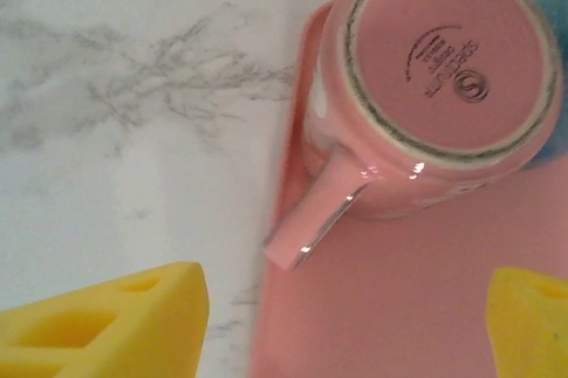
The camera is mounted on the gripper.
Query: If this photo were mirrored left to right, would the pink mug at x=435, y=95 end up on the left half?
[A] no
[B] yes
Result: B
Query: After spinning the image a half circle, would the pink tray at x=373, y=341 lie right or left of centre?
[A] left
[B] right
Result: A
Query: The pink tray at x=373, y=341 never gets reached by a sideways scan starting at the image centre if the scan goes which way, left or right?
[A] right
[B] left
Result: B
